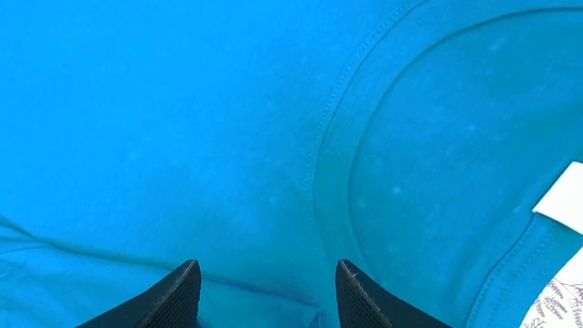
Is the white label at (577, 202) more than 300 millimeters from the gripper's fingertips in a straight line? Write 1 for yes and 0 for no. 0
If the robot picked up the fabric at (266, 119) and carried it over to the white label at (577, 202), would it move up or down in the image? down
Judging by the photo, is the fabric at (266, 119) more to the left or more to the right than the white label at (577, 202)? left
